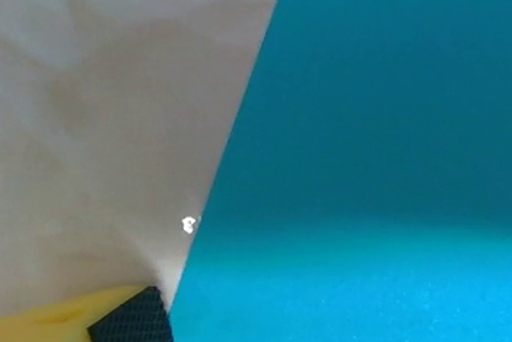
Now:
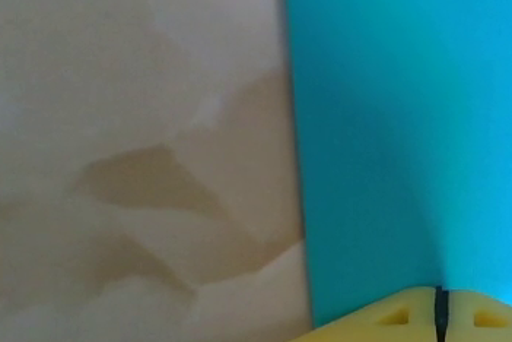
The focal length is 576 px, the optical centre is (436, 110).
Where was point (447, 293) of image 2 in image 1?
on the gripper
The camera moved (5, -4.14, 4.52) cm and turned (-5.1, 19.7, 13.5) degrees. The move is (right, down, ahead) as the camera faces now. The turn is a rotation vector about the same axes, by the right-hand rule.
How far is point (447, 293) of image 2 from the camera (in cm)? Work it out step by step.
Match in image 1: it moves with the camera, so can't triangulate
Estimated depth ≈ 8.8 cm
